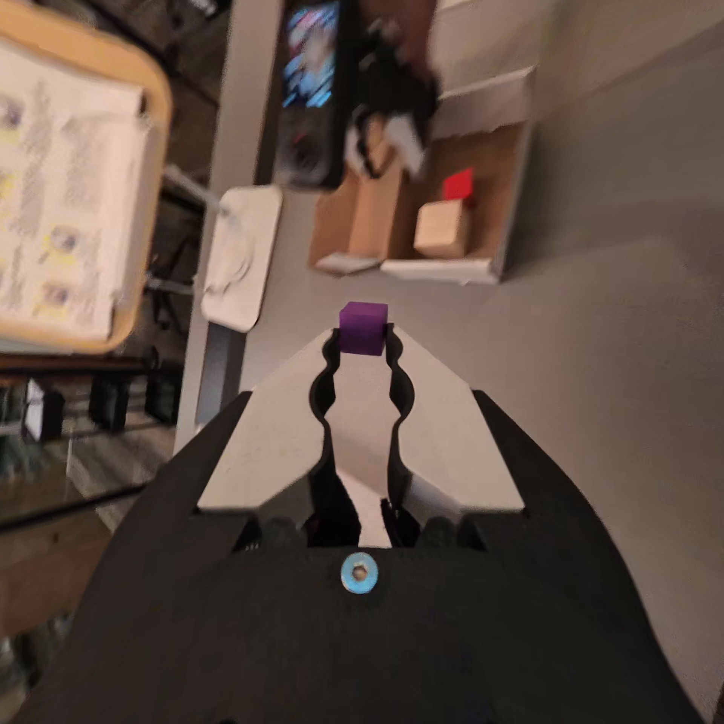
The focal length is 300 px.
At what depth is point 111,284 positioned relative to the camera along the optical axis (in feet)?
1.176

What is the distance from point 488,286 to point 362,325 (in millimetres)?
216

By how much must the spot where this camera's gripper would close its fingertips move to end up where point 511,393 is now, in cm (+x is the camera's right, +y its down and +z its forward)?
(14.1, 4.6, 13.6)

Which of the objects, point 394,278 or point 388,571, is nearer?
point 388,571

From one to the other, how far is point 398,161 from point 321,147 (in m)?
0.148

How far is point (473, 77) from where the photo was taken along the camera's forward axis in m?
0.313

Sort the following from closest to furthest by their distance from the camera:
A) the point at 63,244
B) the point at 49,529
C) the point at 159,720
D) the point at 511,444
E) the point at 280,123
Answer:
the point at 159,720 < the point at 511,444 < the point at 280,123 < the point at 63,244 < the point at 49,529

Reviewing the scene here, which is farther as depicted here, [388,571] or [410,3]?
[410,3]

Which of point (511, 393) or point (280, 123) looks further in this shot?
point (511, 393)

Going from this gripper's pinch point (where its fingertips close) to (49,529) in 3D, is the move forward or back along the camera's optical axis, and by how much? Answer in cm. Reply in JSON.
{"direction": "forward", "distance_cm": 237.3}

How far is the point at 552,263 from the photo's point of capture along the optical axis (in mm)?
271

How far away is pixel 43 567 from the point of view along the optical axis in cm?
226.3

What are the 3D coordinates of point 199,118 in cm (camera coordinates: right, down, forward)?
(-109.0, -163.3, 204.0)

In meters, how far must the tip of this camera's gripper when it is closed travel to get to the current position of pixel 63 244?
0.423

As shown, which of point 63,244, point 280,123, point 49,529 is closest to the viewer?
point 280,123

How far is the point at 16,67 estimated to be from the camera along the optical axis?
0.320 m

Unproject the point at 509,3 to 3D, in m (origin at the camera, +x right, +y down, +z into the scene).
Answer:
(0.144, -0.350, 0.296)

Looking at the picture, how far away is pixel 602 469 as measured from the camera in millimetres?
249

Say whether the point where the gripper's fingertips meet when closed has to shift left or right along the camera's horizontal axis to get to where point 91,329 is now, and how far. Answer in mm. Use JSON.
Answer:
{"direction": "left", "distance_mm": 335}

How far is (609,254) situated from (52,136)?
1.889ft

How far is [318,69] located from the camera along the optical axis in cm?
17.6

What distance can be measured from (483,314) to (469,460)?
260mm

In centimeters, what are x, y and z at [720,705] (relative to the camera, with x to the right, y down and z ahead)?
(24.8, 23.8, 21.1)

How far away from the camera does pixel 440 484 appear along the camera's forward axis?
67mm

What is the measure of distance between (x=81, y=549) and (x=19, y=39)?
3.407 metres

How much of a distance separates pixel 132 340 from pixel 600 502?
308.9cm

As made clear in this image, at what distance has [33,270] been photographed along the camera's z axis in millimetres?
356
